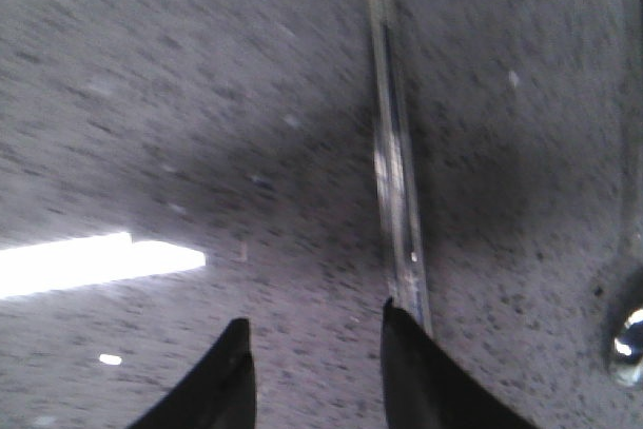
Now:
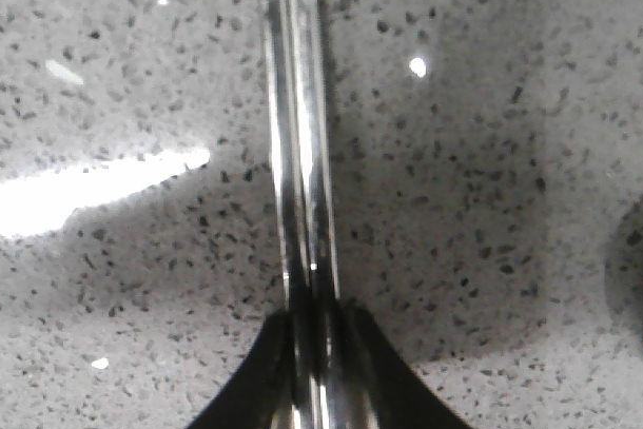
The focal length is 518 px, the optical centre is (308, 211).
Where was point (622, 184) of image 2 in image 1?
[592, 259]
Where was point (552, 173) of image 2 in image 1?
[550, 250]
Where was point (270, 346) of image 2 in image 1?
on the gripper
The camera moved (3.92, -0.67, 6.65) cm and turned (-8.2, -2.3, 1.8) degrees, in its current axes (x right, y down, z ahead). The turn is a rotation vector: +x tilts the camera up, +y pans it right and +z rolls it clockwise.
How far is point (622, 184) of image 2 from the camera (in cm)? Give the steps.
Match in image 1: (592, 259)
Lens distortion: small
Without the rotation = (592, 259) rotated by (8.2, 2.3, -1.8) degrees = (619, 175)
Disparity in y = 175 − 184 = -9 px, too small to triangulate
Depth by eye ≈ 11.3 cm
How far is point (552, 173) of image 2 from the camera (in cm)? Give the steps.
Match in image 1: (550, 250)
Lens distortion: small
Without the rotation = (550, 250) rotated by (8.2, 2.3, -1.8) degrees = (576, 168)
Disparity in x = 576 − 552 = 24 px
Pixels from centre = 576 − 308 = 268 px
Depth = (focal length × move right − pixels from centre × move ahead) ÷ disparity = (518 × 3.92 − 268 × 6.65) ÷ 24 = (2030.56 − 1782.2) ÷ 24 = 248.36 ÷ 24 = 10.3 cm
